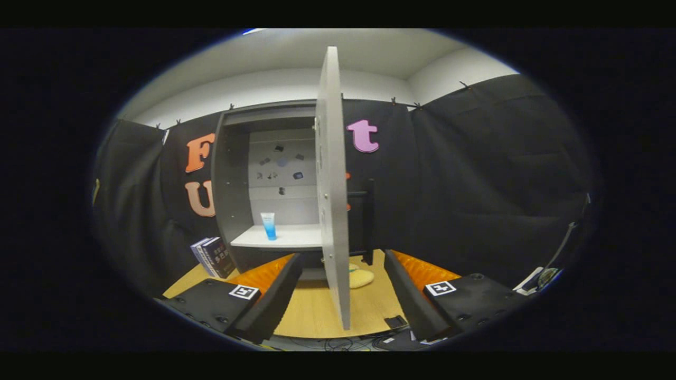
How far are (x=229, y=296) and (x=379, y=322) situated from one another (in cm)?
60.8

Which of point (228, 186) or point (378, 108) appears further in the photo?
point (378, 108)

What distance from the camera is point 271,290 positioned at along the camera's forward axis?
0.084 metres

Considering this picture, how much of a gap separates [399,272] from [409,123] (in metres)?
1.129

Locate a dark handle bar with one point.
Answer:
(369, 221)

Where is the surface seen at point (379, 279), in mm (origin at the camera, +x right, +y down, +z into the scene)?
(182, 460, 731)

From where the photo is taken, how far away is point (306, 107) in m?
0.538

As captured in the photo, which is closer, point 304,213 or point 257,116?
point 257,116

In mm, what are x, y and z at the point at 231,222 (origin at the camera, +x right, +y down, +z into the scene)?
(-417, 113, 551)

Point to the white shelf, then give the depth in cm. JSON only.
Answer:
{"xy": [287, 238], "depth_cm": 62.9}

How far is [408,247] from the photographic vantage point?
3.585 feet

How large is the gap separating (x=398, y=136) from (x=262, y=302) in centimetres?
111.0

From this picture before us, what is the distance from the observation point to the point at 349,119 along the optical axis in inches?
37.23

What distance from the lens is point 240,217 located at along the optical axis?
2.079ft

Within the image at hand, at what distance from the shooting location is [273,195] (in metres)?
0.788

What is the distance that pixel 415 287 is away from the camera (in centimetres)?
8.4

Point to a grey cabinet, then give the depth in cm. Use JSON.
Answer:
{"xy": [233, 173], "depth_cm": 58.7}

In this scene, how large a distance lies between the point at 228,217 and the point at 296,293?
0.447 metres

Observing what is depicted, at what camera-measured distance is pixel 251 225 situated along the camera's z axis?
2.442 ft

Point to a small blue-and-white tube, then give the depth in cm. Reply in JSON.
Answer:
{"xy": [269, 225], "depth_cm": 56.3}
